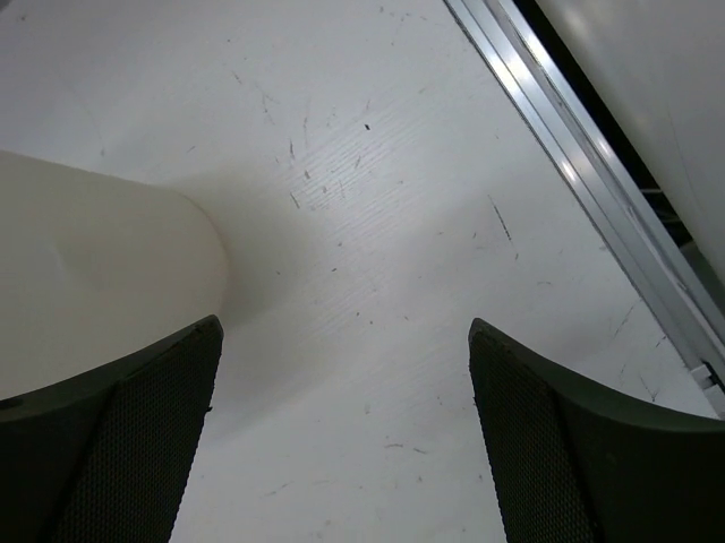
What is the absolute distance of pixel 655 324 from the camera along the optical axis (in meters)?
0.33

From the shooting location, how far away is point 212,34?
15.22 inches

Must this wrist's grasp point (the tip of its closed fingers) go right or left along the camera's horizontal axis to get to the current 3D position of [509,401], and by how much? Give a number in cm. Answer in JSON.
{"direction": "right", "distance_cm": 4.2}

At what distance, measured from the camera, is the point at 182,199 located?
0.39 m

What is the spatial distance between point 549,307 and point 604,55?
184 millimetres

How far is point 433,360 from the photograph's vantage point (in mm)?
371

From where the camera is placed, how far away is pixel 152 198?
0.34 metres

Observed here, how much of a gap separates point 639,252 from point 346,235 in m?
0.23

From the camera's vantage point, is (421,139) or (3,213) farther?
(421,139)

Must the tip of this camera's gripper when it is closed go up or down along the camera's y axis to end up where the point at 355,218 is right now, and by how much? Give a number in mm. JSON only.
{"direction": "up", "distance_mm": 66}

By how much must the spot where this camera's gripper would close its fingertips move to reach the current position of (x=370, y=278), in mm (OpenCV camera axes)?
(13, -16, 227)

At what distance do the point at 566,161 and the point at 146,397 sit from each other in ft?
1.10

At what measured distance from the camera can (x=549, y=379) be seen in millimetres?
92

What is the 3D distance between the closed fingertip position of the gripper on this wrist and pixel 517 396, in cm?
6.4

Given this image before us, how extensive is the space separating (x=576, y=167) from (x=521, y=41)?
0.11m

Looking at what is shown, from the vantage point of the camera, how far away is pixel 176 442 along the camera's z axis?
11.5 centimetres

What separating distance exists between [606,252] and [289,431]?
0.31m

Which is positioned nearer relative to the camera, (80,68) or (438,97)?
(438,97)

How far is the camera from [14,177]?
217 mm

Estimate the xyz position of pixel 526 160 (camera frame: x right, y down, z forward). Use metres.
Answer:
(0.126, -0.091, 0.340)

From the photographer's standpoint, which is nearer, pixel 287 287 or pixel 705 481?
pixel 705 481

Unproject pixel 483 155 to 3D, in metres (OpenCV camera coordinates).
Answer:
(0.094, -0.096, 0.346)

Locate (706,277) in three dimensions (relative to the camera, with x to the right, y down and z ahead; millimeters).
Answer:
(270, 0, 345)

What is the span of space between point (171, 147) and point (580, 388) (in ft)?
1.35

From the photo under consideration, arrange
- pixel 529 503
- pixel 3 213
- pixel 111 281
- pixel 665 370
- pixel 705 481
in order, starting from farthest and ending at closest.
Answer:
1. pixel 665 370
2. pixel 111 281
3. pixel 3 213
4. pixel 529 503
5. pixel 705 481

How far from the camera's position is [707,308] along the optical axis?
1.133 feet

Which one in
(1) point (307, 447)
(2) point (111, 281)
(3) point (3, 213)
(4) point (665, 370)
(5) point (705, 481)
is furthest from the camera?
(1) point (307, 447)
